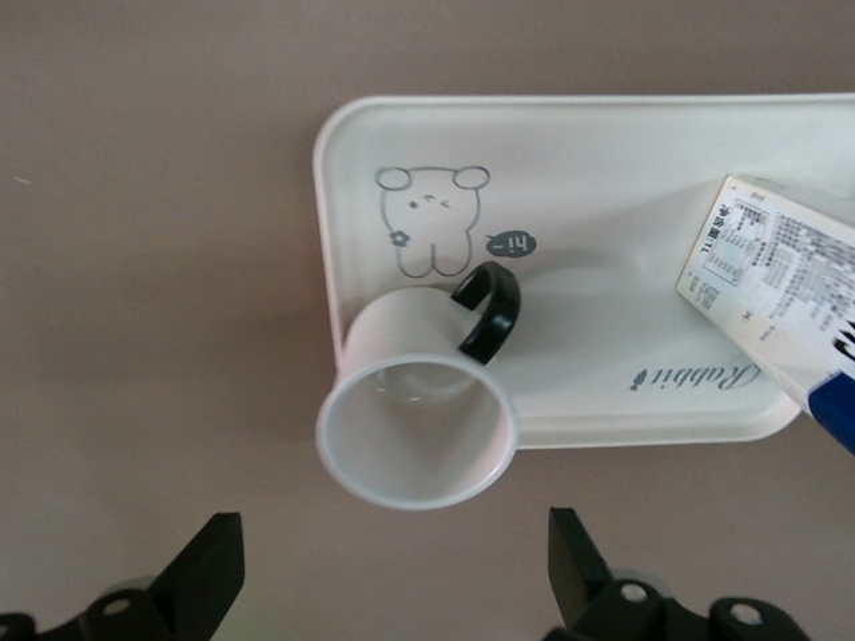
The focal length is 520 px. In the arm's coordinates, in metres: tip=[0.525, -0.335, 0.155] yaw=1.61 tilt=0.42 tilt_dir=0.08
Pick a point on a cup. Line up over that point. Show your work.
Cup: pixel (416, 428)
Where the gripper would land: (407, 297)
Offset right in the image ≈ 0.003 m
Offset up in the image ≈ -0.076 m
Image right, in the arm's axes = (cos(yaw), sin(yaw)) = (cos(1.61), sin(1.61)) = (-0.039, 0.999)
Image up, in the arm's axes = (-sin(yaw), cos(yaw)) = (-0.999, -0.039)
Move = offset right × image right + offset up × image up = 0.003 × (-0.039, 0.999) + (-0.076) × (-0.999, -0.039) = (0.076, 0.006) m
Target = tip + move = (0.525, -0.335) + (0.076, 0.006) = (0.601, -0.329) m
Length of the move = √(0.076² + 0.006²) = 0.076 m
Lined up already (within 0.02 m)? 0.076 ≥ 0.02, so no
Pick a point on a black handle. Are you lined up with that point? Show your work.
Black handle: pixel (490, 311)
Where the gripper would land: (407, 297)
Offset right in the image ≈ 0.040 m
Offset up in the image ≈ 0.023 m (measured parallel to the ground, though from here the point appears below the landing spot)
Image right, in the arm's axes = (cos(yaw), sin(yaw)) = (cos(1.61), sin(1.61)) = (-0.039, 0.999)
Image up, in the arm's axes = (-sin(yaw), cos(yaw)) = (-0.999, -0.039)
Move = offset right × image right + offset up × image up = 0.040 × (-0.039, 0.999) + 0.023 × (-0.999, -0.039) = (-0.025, 0.039) m
Target = tip + move = (0.525, -0.335) + (-0.025, 0.039) = (0.500, -0.296) m
Length of the move = √((-0.025)² + 0.039²) = 0.046 m
Lined up (within 0.02 m)? 0.046 ≥ 0.02, so no
